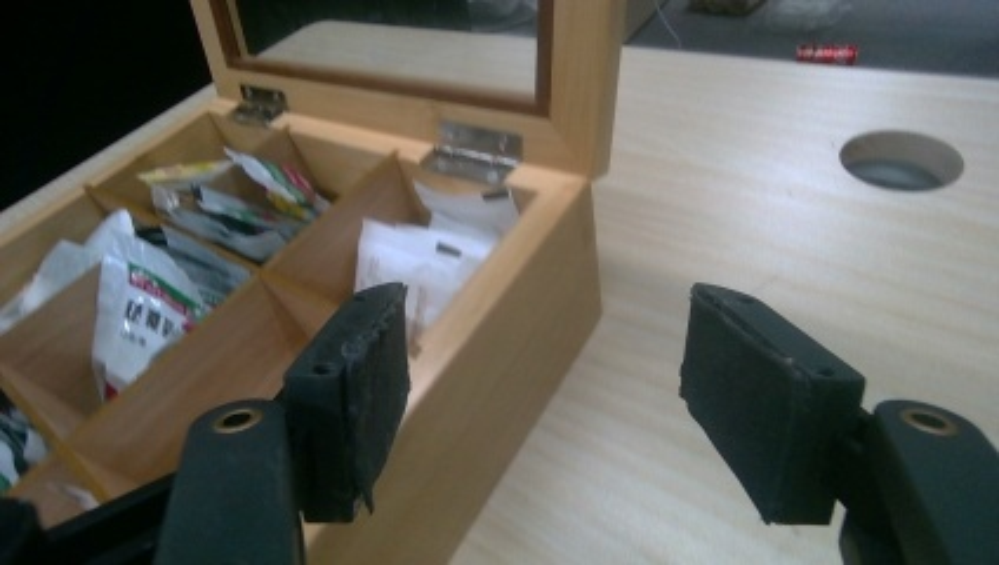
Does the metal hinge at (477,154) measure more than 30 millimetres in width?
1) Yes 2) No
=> 2
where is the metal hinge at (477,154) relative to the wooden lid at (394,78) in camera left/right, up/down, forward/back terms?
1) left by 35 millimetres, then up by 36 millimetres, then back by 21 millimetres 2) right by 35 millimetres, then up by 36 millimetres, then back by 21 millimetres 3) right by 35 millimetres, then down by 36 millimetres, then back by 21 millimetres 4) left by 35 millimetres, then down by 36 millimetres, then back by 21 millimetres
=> 3
